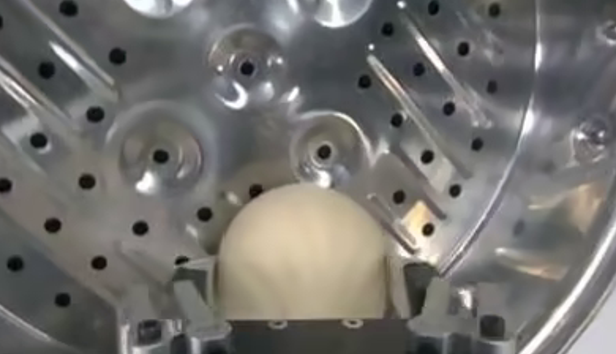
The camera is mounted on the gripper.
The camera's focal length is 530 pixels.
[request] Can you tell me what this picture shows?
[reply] A smooth, cream-coloured, bun-like dome sits between the jaws of a gripper, in front of a shiny metal surface full of small round holes.
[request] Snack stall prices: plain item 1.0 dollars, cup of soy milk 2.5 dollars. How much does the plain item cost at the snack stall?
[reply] 1.0 dollars
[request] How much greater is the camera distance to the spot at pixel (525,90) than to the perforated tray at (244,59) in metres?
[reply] 0.043 m
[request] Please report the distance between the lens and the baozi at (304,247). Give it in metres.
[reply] 0.214 m
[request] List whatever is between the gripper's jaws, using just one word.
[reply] Bun
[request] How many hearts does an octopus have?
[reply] Three hearts
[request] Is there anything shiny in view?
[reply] Yes, there is something shiny in view.
